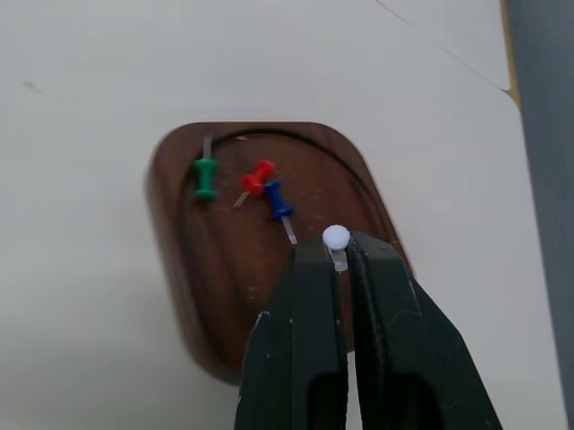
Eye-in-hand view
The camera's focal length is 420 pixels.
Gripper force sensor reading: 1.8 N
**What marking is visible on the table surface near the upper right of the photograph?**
A thin, dark, broken line runs diagonally across the surface.

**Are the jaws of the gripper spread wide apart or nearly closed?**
Nearly closed

**Tell me the distance from the viewpoint to the blue pushpin seen at 277,203. [millimetres]**
~159 mm

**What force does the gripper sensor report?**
1.8 N

**I want the one farther from the camera, the red pushpin seen at 256,179 or the tray seen at 227,306.**
The red pushpin

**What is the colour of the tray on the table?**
The tray is dark reddish-brown.

**The red pushpin seen at 256,179 from the blue pushpin seen at 277,203, distance in millimetres?**
~12 mm

**The point at 211,262 — depth in millimetres?**
~139 mm

